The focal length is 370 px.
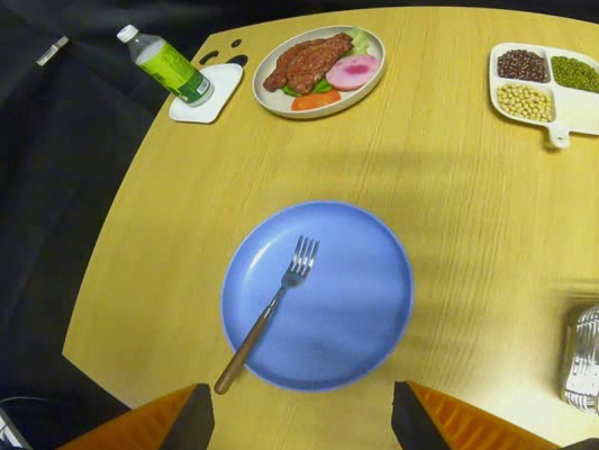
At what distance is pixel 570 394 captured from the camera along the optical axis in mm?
212

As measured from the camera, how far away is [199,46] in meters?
0.788

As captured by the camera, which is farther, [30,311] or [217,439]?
[30,311]

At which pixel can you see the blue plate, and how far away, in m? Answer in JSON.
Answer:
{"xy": [352, 303], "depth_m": 0.340}

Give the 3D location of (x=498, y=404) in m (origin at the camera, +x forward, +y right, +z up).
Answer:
(0.247, 0.172, -0.174)

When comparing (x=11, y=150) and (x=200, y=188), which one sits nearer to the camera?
(x=200, y=188)

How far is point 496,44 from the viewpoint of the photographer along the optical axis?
41.2 cm

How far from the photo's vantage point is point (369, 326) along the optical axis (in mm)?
322

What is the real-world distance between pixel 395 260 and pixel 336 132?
21.0cm

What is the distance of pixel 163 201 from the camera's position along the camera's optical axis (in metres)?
0.533

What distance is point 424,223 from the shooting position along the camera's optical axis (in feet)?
1.154

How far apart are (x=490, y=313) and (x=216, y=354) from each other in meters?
0.294

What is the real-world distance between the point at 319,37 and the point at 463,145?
1.080 feet

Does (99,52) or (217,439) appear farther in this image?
(99,52)

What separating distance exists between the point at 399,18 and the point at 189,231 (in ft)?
1.701

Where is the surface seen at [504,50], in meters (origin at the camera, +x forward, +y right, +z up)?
(0.386, 0.271, 0.276)

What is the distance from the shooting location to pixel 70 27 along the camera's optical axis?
68.3 cm

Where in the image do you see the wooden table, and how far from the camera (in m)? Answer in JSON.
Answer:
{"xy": [475, 201], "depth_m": 0.337}

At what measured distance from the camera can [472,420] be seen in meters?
0.096
